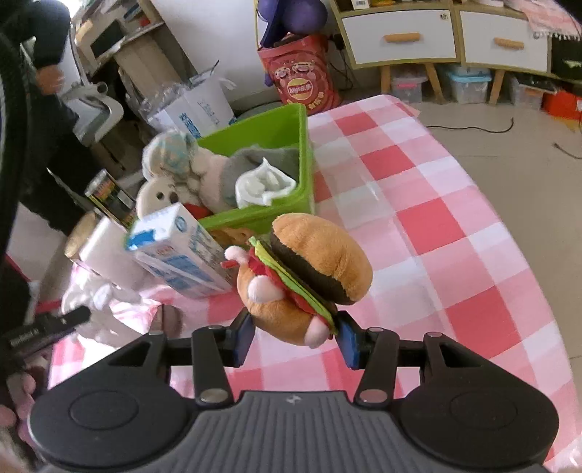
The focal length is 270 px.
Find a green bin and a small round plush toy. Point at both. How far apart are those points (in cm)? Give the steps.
Green bin: pixel (279, 127), depth ~ 37.3 cm
Small round plush toy: pixel (308, 266), depth ~ 11.2 cm
Offset in the image plane ~ 19.4 cm
Depth offset = 37.3 - 11.2 = 26.1 cm
Straight-line distance = sqrt(offset in the image plane**2 + depth offset**2) = sqrt(19.4**2 + 26.1**2) = 32.5 cm
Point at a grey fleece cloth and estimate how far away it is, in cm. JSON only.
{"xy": [245, 160], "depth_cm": 30.6}
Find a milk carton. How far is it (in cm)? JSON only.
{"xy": [168, 242], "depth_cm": 21.1}
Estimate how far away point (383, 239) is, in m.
0.250
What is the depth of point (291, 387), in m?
0.205
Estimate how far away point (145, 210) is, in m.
0.261
